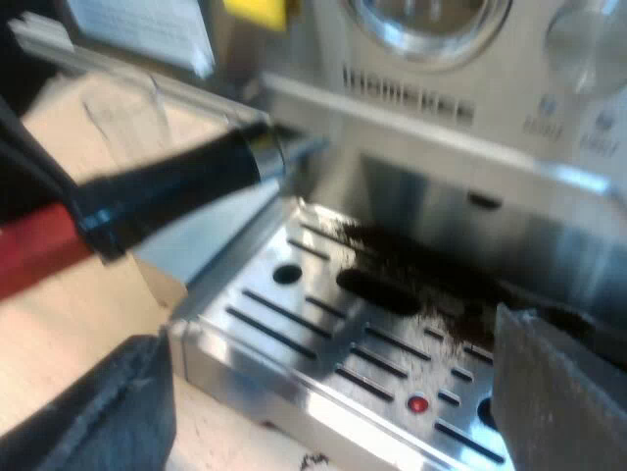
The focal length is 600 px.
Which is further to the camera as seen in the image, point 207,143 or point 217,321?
point 217,321

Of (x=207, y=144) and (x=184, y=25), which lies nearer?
(x=184, y=25)

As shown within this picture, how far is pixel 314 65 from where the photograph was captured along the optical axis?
0.18 m

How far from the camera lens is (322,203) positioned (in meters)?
0.41

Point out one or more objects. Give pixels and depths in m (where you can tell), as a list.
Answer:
- measuring glass (121, 110)
- espresso machine (422, 88): 0.164 m

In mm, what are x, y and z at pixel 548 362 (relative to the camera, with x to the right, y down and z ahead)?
(35, 18, 92)

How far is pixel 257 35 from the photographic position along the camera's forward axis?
18.5 cm

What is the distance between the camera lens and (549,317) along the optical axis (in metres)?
0.34

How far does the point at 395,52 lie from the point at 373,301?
218mm

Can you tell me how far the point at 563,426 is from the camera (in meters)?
0.09

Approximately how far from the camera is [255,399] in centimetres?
34.8

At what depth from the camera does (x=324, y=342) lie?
0.34m

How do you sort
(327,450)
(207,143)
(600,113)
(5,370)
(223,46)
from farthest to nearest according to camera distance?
(5,370)
(327,450)
(207,143)
(223,46)
(600,113)

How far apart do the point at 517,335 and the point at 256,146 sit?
0.20 metres

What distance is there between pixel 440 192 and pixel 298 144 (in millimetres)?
94

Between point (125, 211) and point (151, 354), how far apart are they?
16.3cm

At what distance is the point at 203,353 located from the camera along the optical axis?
0.35m

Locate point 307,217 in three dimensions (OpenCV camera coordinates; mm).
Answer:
(-11, -20, 416)
